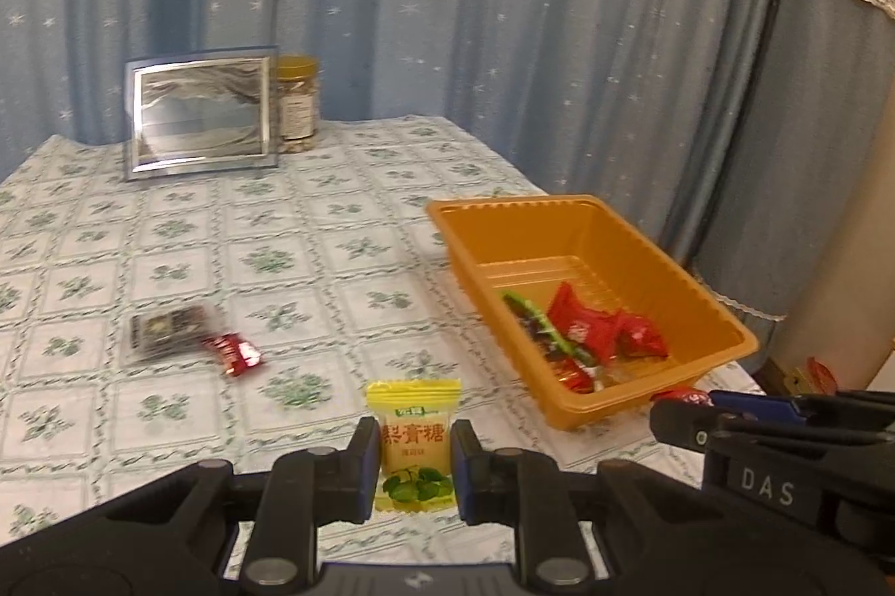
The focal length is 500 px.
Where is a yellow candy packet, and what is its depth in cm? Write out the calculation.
Location: (412, 440)
Opposite edges: (413, 380), (413, 511)
Size in the image = 511 - 380 = 131 px
Physical size ~ 4.0 cm
Distance from the camera = focal length * physical size / size in the image = 500 * 4.0 / 131 = 15.3 cm
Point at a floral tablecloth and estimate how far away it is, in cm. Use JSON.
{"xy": [312, 260], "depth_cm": 48.8}
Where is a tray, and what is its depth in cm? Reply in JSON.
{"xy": [678, 301], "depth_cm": 42.0}
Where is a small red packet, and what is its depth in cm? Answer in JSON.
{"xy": [234, 351], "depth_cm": 36.0}
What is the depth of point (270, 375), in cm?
36.5
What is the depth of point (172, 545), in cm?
6.1
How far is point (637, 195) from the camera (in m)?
1.330
